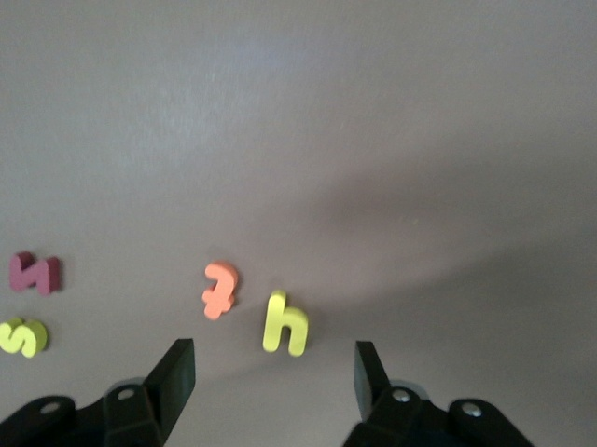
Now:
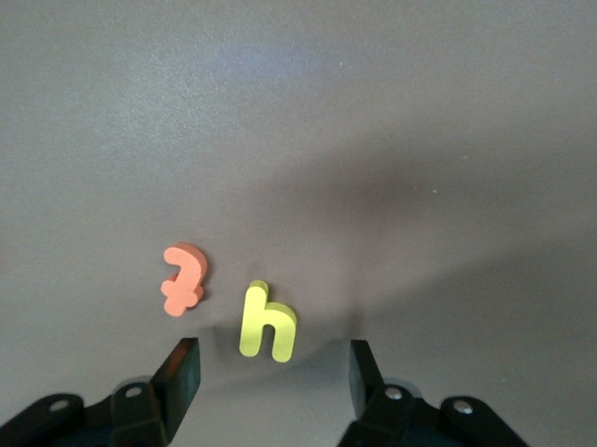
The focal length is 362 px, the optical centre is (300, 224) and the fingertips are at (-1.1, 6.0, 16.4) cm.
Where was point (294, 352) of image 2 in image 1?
[307, 348]
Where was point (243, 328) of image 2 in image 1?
[266, 328]
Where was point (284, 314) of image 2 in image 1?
[299, 317]
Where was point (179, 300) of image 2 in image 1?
[216, 306]
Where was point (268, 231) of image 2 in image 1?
[286, 249]
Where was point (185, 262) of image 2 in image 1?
[221, 275]
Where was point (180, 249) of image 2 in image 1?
[217, 265]
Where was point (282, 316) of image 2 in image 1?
[297, 318]
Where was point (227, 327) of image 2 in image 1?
[253, 327]
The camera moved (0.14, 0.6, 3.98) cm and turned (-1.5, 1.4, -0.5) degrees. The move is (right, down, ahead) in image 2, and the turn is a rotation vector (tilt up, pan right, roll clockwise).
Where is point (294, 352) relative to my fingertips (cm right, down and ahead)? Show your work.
Same point in image 1: (307, 348)
Lens distortion: small
Without the rotation = (307, 348) rotated by (1.5, -1.4, 0.5) degrees = (297, 338)
Parallax in y = 338 − 352 = -14 px
Pixels from centre = 338 − 224 = 114 px
Depth = (focal length × move down − pixels from centre × move ahead) / parallax = (362 × 0.6 − 114 × 3.98) / (-14) = (217.2 − 453.72) / (-14) = -236.52 / (-14) = 16.9 cm
Right of the camera = (x − centre x) × depth / focal length = (294 − 300) × 16.9 / 362 = -0.3 cm
Down from the camera = (y − centre y) × depth / focal length = (352 − 224) × 16.9 / 362 = 6.0 cm
Offset = (right, down, depth) − fingertips = (-0.3, 6.0, 16.9) − (-1.1, 6.0, 16.4) = (0.8, 0.0, 0.5) cm
Would the fingertips close on that exact spot? maybe
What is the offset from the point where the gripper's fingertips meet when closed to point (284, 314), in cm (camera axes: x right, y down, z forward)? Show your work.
Same point in image 1: (299, 317)
Lens distortion: small
Without the rotation = (299, 317) rotated by (1.5, -1.4, 0.5) degrees = (289, 307)
Parallax in y = 307 − 314 = -7 px, too small to triangulate
Depth ≈ 15.1 cm
Right of the camera = (x − centre x) × depth / focal length = (284 − 300) × 15.1 / 362 = -0.7 cm
Down from the camera = (y − centre y) × depth / focal length = (314 − 224) × 15.1 / 362 = 3.8 cm
Offset = (right, down, depth) − fingertips = (-0.7, 3.8, 15.1) − (-1.1, 6.0, 16.4) = (0.4, -2.2, -1.3) cm
Would the fingertips close on that exact spot? no
